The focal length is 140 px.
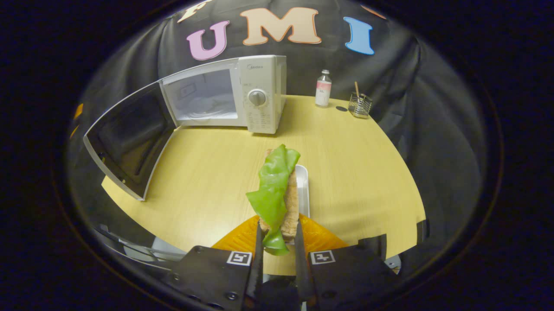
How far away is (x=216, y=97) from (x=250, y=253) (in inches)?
18.14

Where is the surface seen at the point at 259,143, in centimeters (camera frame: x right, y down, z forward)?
(-5.0, -4.9, 37.8)

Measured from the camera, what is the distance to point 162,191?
256mm

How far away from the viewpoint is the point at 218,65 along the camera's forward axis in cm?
25.0

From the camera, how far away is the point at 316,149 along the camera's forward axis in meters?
0.36

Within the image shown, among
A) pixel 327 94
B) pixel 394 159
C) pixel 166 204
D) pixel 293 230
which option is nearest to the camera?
pixel 293 230

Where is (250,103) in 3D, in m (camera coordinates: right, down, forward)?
(-0.069, -0.158, 0.312)

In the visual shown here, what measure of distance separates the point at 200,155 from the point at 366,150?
19.05 inches

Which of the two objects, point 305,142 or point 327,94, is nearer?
point 305,142

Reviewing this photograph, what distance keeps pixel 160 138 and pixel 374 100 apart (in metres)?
1.01

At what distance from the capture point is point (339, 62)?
448 mm

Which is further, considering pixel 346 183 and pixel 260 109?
pixel 260 109

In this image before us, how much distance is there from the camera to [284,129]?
1.382 feet

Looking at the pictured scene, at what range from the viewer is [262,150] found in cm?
35.6

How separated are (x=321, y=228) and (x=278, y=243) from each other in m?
0.04

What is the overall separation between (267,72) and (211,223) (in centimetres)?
37.3

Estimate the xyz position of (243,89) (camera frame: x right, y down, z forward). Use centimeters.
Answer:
(-8.3, -18.8, 28.4)

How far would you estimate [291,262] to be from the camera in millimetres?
167

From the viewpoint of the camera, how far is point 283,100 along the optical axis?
0.46 m

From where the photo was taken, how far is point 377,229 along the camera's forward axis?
192mm

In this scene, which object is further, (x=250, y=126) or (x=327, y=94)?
(x=327, y=94)

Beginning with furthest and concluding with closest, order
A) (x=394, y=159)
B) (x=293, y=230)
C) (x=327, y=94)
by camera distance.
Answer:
1. (x=327, y=94)
2. (x=394, y=159)
3. (x=293, y=230)

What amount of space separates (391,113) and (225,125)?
917 mm
